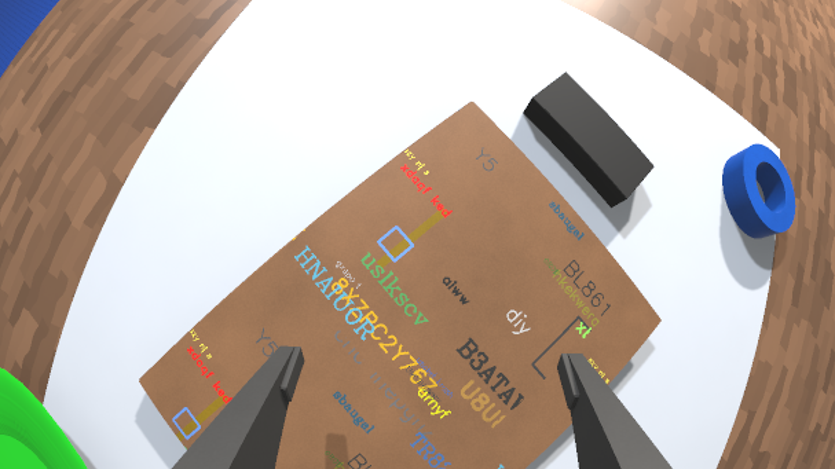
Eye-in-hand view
Input: In the gripper's own frame, what's the up/down move from the current aim to the roll of tape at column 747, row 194? Reply in plain English.
Output: 25 millimeters up relative to the gripper axis.
Input: How far must the arm move sideways so the gripper is aligned with the block? Reply in plain English.
Output: Close to 71 millimeters right.
Input: How far does the roll of tape sit to either side of the jaws? Reply in plain English.
Output: 175 millimeters right, approximately.
Input: The roll of tape — how far ahead of the fingertips along the approach axis? Reply in plain English.
Output: About 86 millimeters along the axis.
Input: sideways offset the book vs gripper
Reply in plain English.
Output: Probably 6 millimeters left.
Input: Report the depth value at the block. Reply in plain English.
Output: Maybe 170 millimeters.
Input: Left or right: where is the surface at column 216, row 385 relative to the jaws? Reply in plain English.
Output: Confirmed: left.
